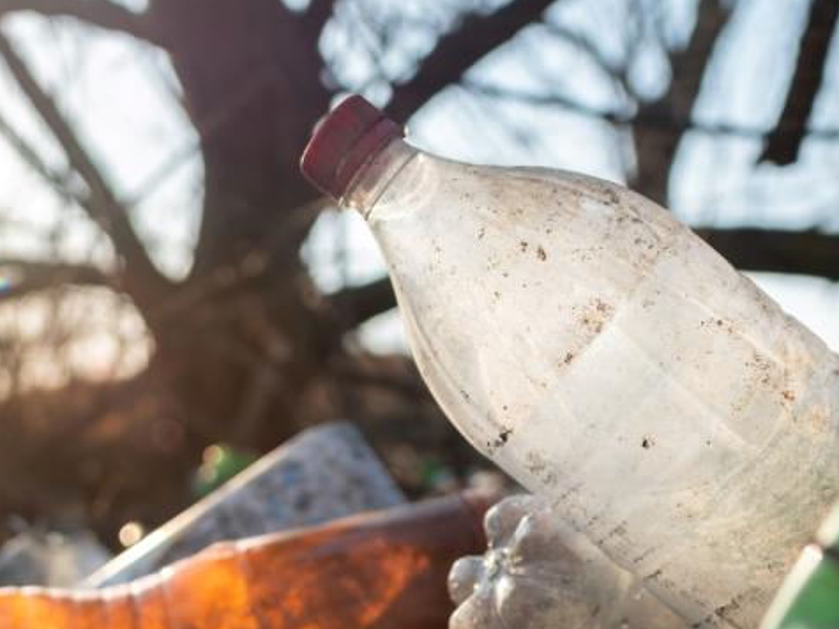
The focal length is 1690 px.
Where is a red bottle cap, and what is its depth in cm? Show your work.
Location: (345, 143)
Edges: (311, 182), (378, 108)
Apparent size = sqrt((378 - 311)**2 + (182 - 108)**2) = 100 px
Real size ~ 3.0 cm
Distance = focal length * real size / apparent size = 1690 * 3.0 / 100 = 50.7 cm
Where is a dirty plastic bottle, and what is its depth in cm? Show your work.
Location: (610, 366)
Edges: (324, 122), (811, 530)
Apparent size = sqrt((811 - 324)**2 + (530 - 122)**2) = 635 px
Real size ~ 19.9 cm
Distance = focal length * real size / apparent size = 1690 * 19.9 / 635 = 53.0 cm
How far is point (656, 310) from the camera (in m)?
0.530
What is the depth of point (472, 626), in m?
0.548
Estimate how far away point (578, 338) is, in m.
0.531
